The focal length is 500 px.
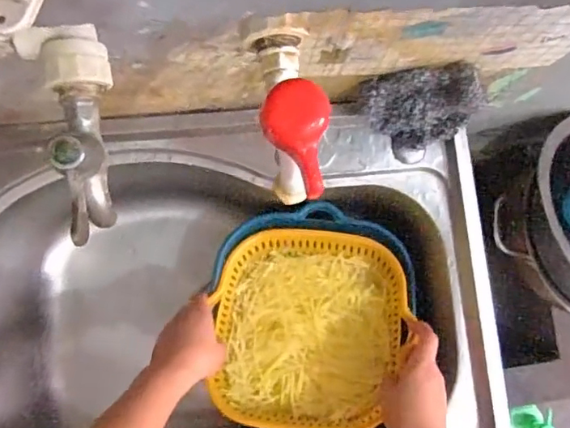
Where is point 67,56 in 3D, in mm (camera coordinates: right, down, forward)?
(-132, -96, 317)

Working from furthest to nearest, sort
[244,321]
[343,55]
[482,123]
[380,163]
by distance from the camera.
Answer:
1. [482,123]
2. [244,321]
3. [380,163]
4. [343,55]

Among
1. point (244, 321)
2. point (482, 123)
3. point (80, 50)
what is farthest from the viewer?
point (482, 123)

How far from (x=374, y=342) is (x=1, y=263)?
450mm

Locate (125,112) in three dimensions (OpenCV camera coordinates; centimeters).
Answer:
(-16.1, -10.3, 52.6)

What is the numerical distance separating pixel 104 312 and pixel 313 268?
284 mm

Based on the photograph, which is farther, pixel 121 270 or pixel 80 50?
pixel 121 270

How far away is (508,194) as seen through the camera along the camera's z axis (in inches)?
29.85

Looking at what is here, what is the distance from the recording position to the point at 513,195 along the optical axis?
2.475 ft

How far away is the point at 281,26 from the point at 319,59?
18.5 centimetres

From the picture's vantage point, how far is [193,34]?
404 millimetres

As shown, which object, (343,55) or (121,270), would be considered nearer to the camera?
(343,55)

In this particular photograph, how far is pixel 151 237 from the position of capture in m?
0.72

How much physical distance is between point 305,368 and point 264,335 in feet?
0.23

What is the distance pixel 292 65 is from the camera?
282 mm

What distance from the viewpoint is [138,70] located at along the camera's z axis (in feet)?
1.42

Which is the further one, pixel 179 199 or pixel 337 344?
pixel 179 199

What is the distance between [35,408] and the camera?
639mm

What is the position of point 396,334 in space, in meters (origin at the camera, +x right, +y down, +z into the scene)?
(0.140, 0.150, 0.622)

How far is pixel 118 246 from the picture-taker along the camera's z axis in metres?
0.70

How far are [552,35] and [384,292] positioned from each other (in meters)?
0.36

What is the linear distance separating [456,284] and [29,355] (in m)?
0.52

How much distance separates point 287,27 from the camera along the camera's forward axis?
273 millimetres
